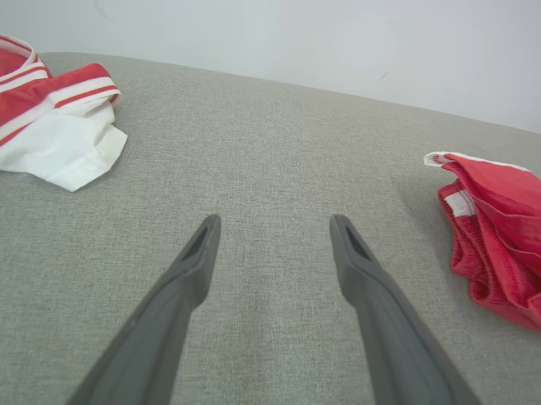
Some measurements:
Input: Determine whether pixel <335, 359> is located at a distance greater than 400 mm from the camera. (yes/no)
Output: No
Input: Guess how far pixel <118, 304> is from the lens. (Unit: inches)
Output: 6.2 in from the camera.
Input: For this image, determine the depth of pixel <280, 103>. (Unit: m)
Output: Roughly 0.343 m.
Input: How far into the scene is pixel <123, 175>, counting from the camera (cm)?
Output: Roughly 21.3 cm from the viewpoint.
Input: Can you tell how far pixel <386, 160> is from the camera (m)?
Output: Depth: 0.293 m.
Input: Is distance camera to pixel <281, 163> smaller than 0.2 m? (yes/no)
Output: No
